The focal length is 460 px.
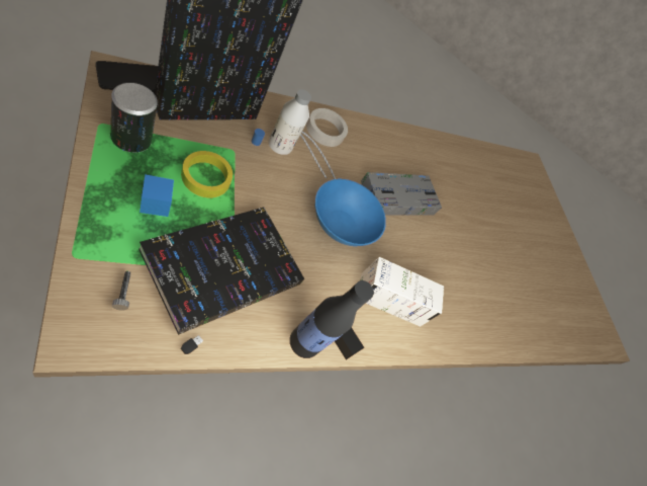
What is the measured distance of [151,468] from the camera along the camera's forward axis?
132.1cm

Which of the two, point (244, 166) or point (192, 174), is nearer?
point (192, 174)

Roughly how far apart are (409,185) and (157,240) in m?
0.591

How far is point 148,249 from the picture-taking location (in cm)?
75.9

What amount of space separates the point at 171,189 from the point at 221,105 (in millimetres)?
254

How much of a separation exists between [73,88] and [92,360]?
157.8 centimetres

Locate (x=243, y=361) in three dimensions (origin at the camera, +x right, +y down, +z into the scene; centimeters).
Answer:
(-13.3, 19.7, 75.6)

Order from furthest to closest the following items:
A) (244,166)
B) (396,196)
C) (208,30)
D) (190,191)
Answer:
(396,196) → (244,166) → (190,191) → (208,30)

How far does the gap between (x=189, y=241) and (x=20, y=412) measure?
35.41 inches

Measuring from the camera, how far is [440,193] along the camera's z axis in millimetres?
1168

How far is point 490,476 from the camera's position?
68.44 inches

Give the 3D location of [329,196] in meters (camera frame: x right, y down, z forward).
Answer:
(0.012, -0.099, 0.984)

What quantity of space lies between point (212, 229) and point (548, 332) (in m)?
0.807

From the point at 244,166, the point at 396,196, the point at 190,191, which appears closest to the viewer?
the point at 190,191

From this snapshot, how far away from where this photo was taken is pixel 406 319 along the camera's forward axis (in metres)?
0.924

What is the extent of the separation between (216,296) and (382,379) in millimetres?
1158

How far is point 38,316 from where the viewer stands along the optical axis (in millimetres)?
1399

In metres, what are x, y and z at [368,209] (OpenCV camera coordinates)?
(0.099, -0.074, 1.002)

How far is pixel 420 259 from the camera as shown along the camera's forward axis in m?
1.027

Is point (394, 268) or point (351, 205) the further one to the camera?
point (351, 205)

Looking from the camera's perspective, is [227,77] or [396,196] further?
[396,196]

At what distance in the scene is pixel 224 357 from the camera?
0.747m

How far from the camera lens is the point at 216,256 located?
0.802m
